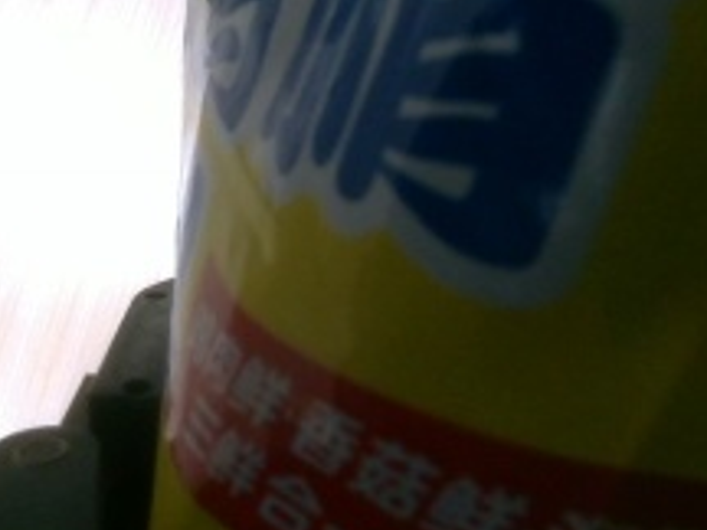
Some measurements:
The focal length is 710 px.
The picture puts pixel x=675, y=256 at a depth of 0.047 meters.
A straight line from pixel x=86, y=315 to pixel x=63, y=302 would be 0.018 meters long.
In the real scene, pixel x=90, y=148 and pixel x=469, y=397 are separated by 0.295 meters, point to point.
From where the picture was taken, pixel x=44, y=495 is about 0.069 meters away.
